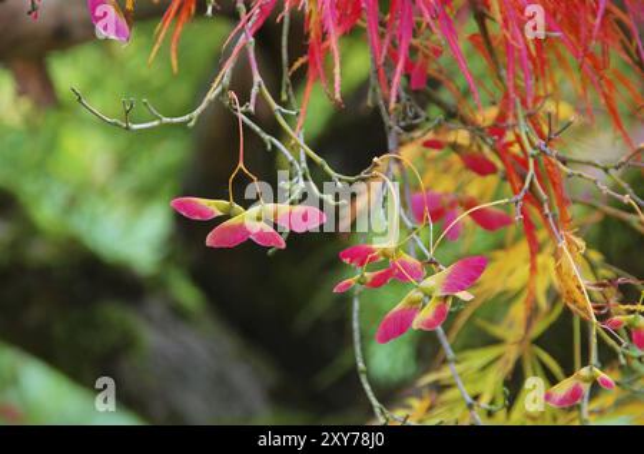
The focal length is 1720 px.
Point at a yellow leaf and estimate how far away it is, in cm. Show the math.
Location: (573, 278)
Edges: (566, 237), (581, 317)
Apparent span = sqrt((581 - 566)**2 + (317 - 237)**2) = 81 px
Physical span ~ 2.2 cm
Depth = focal length * physical span / apparent span = 1720 * 2.2 / 81 = 46.7 cm
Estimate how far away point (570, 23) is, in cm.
50.7
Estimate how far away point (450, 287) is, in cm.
43.6
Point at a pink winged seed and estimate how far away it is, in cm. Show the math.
Location: (299, 218)
Edges: (275, 218), (325, 219)
Apparent span = sqrt((325 - 275)**2 + (219 - 218)**2) = 50 px
Physical span ~ 1.3 cm
Depth = focal length * physical span / apparent span = 1720 * 1.3 / 50 = 44.7 cm
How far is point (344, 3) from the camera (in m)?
0.492
